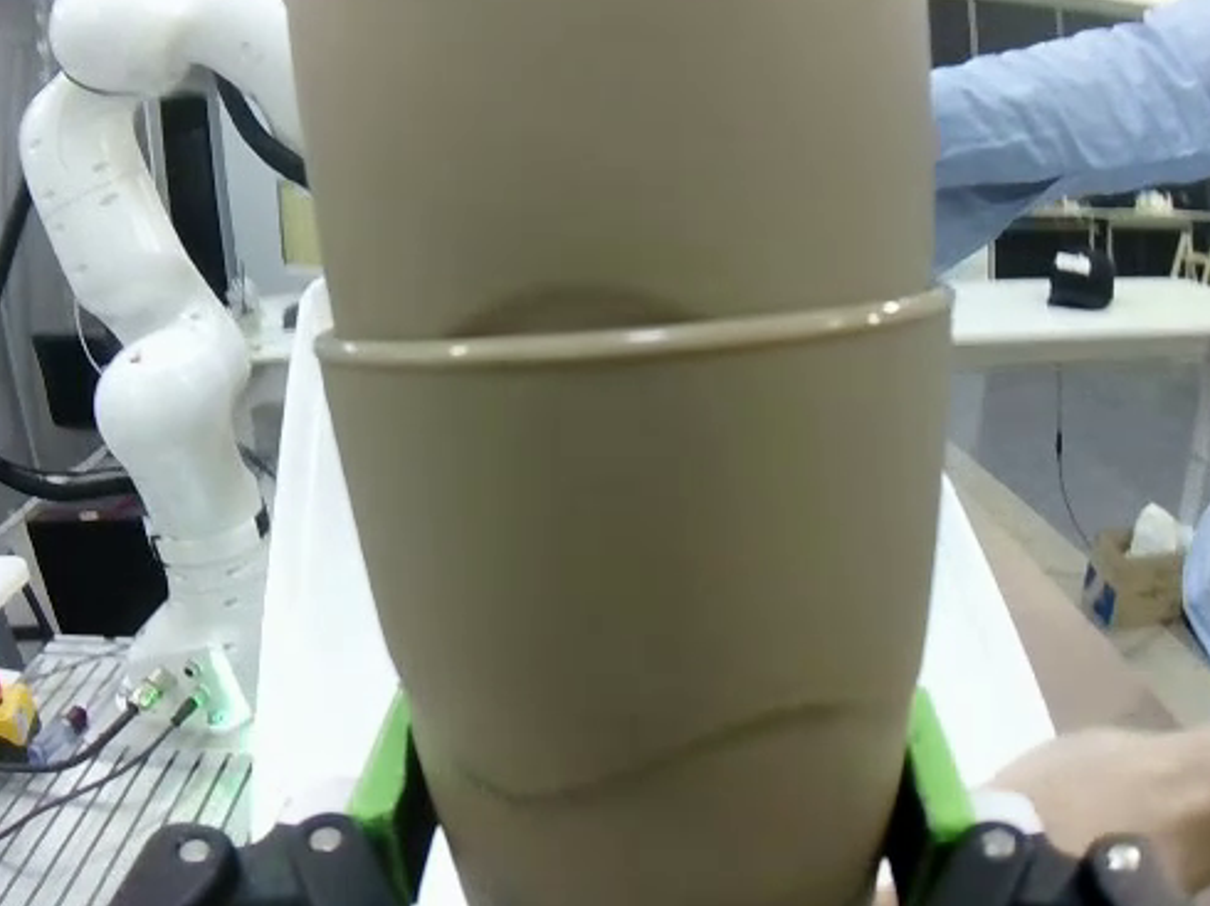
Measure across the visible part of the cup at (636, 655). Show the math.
Actual span: about 6.3 cm
Opposite edges: (400, 673), (922, 635)
Span in pixels = sqrt((922 - 400)^2 + (673 - 635)^2) = 523 px
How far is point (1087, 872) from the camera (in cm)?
8.8
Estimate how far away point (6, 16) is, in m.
3.203
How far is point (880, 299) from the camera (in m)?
0.084
